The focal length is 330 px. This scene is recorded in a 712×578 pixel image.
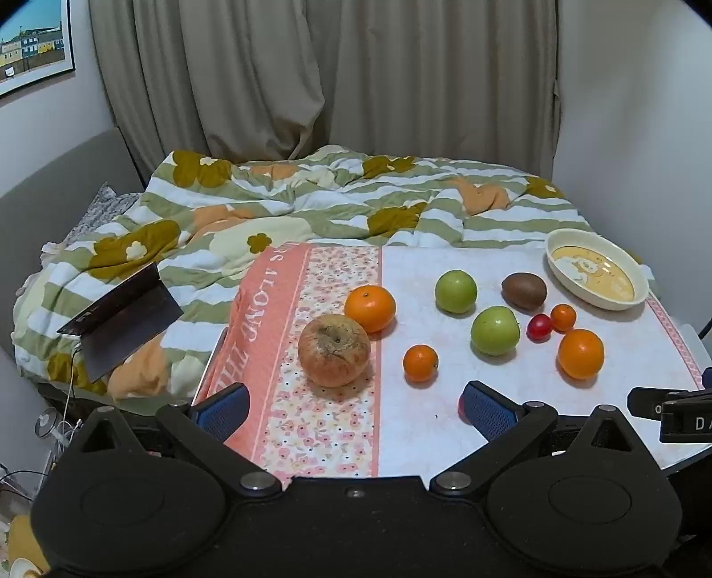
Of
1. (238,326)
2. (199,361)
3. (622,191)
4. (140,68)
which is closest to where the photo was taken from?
(238,326)

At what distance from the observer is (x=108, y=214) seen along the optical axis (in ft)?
3.310

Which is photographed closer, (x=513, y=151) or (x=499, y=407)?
(x=499, y=407)

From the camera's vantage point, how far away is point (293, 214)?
103.4 cm

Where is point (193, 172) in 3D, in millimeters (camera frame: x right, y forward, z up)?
(-589, 1025, 500)

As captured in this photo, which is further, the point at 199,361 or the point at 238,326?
the point at 199,361

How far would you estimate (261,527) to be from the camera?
0.048 m

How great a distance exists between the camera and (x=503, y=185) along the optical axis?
3.497 ft

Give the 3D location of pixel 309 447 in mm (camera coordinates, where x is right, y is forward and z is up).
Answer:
(-43, 287, -127)

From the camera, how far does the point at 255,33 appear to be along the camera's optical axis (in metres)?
0.959

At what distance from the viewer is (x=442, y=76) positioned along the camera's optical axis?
1.159 metres

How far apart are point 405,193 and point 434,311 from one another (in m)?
0.746

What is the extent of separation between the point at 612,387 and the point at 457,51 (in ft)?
4.778

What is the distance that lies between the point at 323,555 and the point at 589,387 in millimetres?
383

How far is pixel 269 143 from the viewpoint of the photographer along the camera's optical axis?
134.1 centimetres

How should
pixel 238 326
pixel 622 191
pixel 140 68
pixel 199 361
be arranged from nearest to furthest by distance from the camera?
pixel 238 326
pixel 199 361
pixel 622 191
pixel 140 68

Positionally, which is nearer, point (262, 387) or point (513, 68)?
point (262, 387)

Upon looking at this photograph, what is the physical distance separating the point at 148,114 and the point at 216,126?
410mm

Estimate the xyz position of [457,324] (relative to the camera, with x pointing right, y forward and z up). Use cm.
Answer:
(12.2, 39.2, -1.7)

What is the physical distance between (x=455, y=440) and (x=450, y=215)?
0.736m

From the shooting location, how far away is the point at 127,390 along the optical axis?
0.610 metres

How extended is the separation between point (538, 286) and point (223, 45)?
1.475 m

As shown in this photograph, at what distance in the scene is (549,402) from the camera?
0.990 ft
